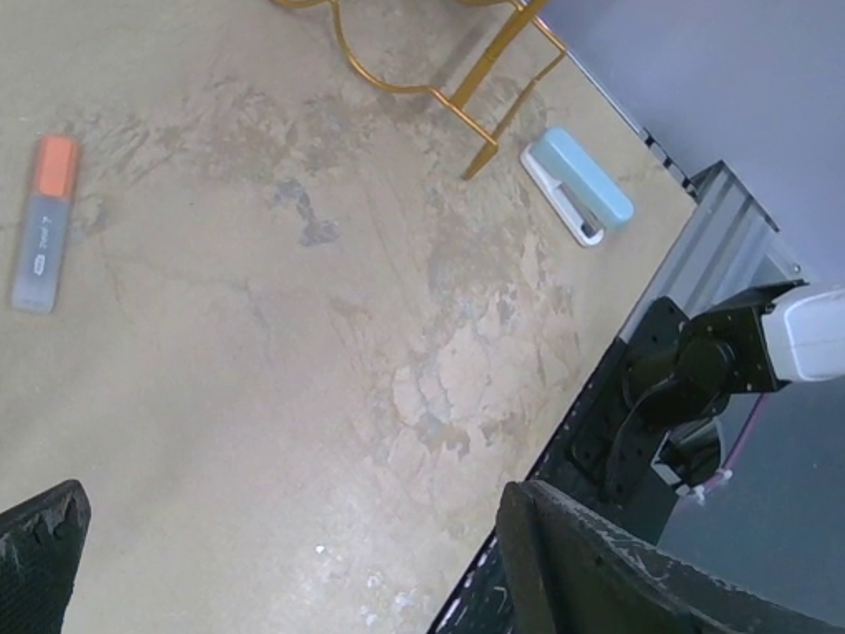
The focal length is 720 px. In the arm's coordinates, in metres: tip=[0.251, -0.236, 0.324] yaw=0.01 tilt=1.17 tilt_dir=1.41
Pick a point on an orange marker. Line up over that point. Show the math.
Orange marker: at (58, 149)
Spot straight below the gripper: (126, 560)
Gap right in the image ≈ -0.069 m
Gap up in the image ≈ 0.249 m
Image right, in the arm's axes = (cos(yaw), sin(yaw)) = (cos(0.01), sin(0.01)) = (1.000, 0.010)
Image up, in the arm's axes = (-sin(yaw), cos(yaw)) = (-0.010, 1.000)
Move = gap right · image right + gap up · image up = -0.069 · (1.000, 0.010) + 0.249 · (-0.010, 1.000) = (-0.071, 0.248) m
Goal = tip + move = (0.251, -0.236) + (-0.071, 0.248) = (0.180, 0.012) m
Distance to move = √((-0.071)² + 0.248²) = 0.258 m
Already lined up (within 0.02 m)? 0.258 ≥ 0.02, so no
